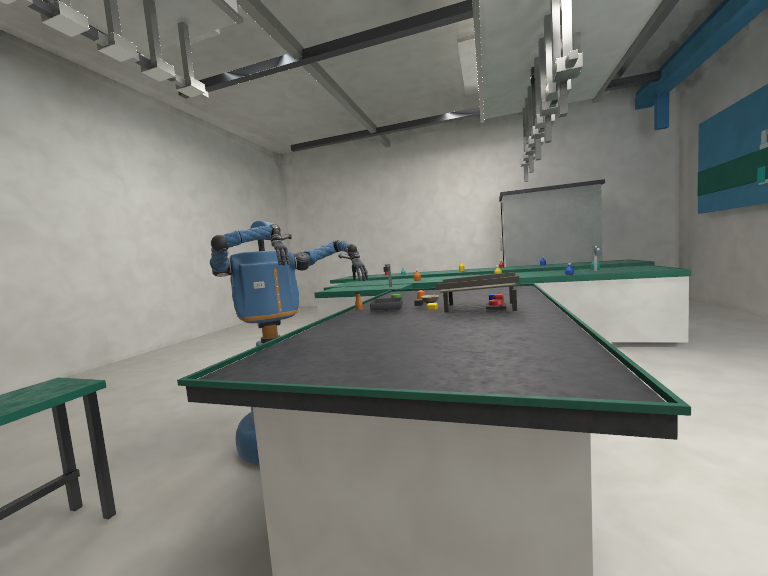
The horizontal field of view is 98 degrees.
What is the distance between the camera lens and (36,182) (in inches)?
163.09

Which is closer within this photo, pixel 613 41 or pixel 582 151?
pixel 613 41

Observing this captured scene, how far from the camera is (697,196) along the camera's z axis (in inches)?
236.95

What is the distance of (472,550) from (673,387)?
2.700m

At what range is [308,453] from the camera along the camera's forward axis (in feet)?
3.756

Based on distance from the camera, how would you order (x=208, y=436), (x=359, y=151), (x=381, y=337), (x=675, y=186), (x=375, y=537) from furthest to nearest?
(x=359, y=151) > (x=675, y=186) > (x=208, y=436) > (x=381, y=337) > (x=375, y=537)

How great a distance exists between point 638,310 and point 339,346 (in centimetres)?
380.8

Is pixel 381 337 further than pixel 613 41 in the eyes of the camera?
No

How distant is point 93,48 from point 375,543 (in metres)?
6.324

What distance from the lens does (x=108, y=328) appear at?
4.844 m

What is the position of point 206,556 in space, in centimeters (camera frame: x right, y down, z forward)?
(-77.4, 117.0, 145.8)

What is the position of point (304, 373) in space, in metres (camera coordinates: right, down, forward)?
(-0.259, 0.279, 1.091)

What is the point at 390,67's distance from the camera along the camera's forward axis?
5303 mm

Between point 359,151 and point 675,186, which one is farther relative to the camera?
point 359,151

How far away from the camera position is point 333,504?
1.138 m

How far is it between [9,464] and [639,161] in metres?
9.668

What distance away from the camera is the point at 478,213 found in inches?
305.11

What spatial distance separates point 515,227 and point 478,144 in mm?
2303

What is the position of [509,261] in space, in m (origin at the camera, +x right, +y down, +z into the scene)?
(2.532, -0.535, 6.750)

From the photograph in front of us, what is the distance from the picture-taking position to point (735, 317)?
4.721 metres

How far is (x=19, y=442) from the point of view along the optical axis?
2.642 meters

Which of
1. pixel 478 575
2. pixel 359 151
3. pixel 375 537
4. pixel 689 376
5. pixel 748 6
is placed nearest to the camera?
pixel 478 575

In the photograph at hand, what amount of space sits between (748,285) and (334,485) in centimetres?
674.4
